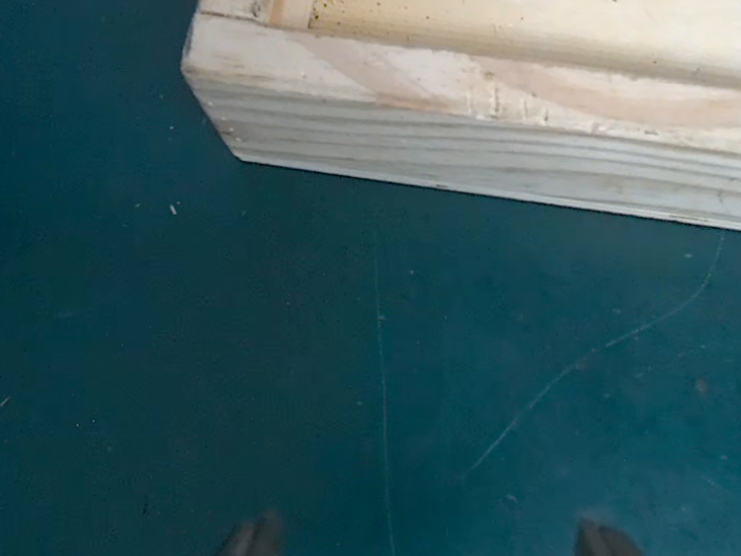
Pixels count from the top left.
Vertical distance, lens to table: 19 centimetres
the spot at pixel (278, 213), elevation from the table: 0 centimetres
